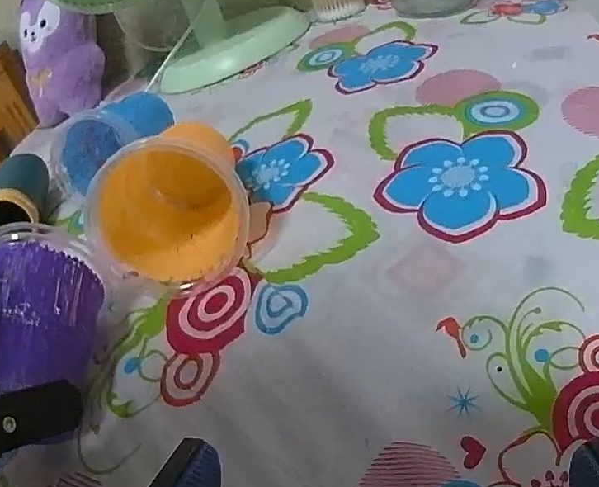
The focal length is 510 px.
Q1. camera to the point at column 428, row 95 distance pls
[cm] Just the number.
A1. 30.6

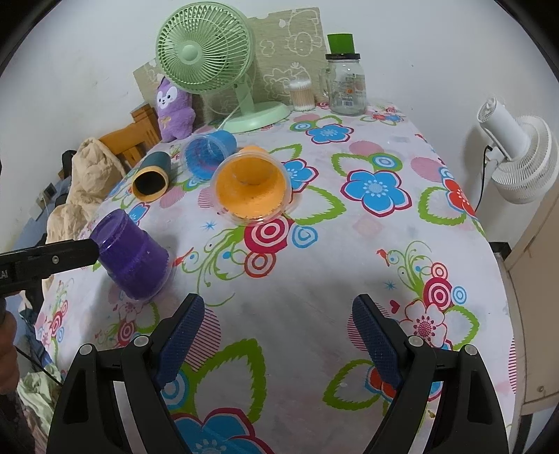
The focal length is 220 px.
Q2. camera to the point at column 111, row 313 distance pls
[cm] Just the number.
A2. 18.6

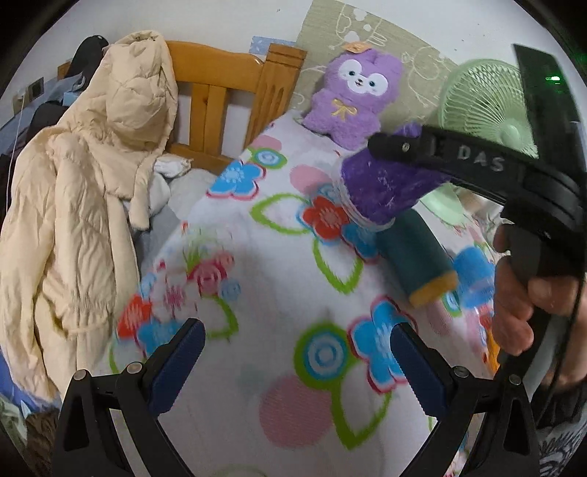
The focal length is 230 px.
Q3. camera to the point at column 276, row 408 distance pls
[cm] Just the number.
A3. 13.3

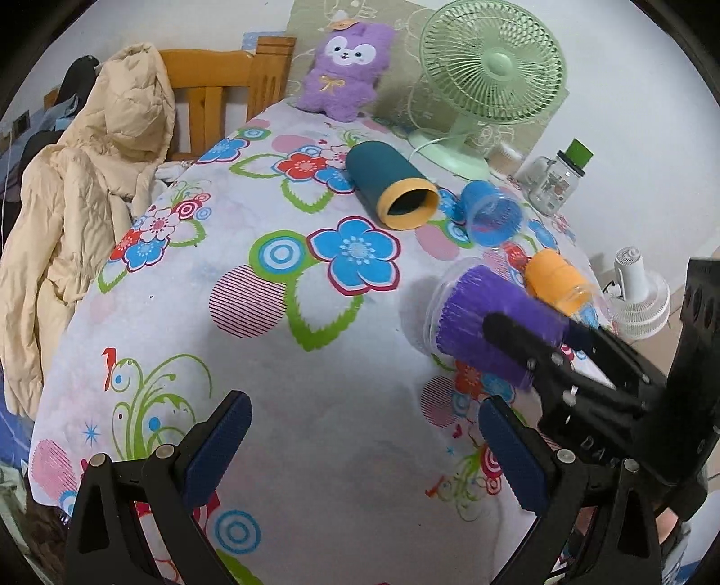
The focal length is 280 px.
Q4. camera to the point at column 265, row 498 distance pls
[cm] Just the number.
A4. 12.4

